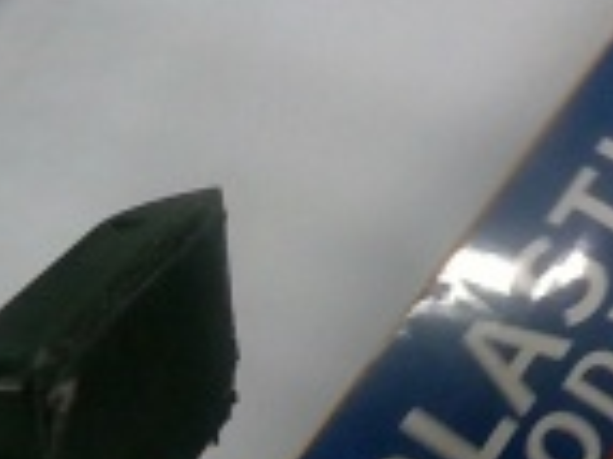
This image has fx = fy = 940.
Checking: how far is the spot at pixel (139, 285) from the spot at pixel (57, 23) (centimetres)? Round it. ~17 cm
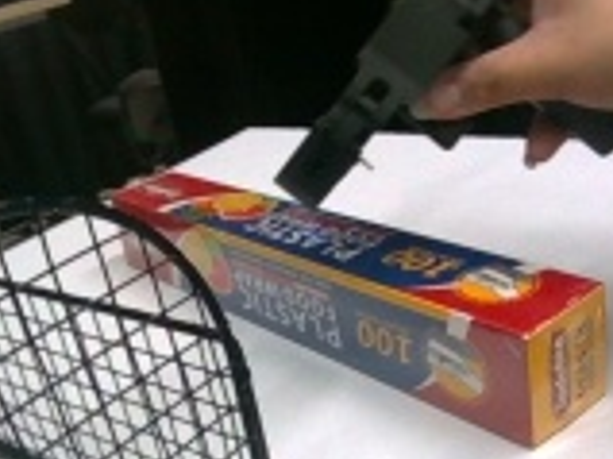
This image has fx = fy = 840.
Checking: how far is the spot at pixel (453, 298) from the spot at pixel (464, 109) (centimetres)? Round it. ~8 cm
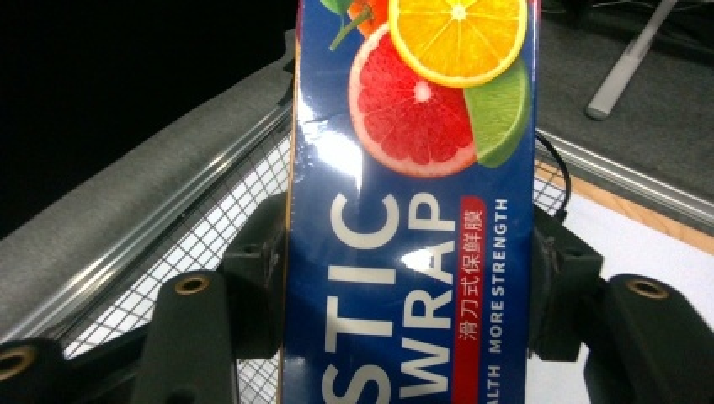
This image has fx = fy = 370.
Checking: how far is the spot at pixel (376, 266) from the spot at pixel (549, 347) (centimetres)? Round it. ~4 cm
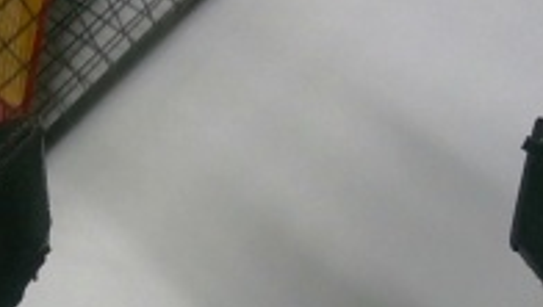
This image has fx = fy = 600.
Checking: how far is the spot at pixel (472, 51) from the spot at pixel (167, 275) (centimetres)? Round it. ~14 cm
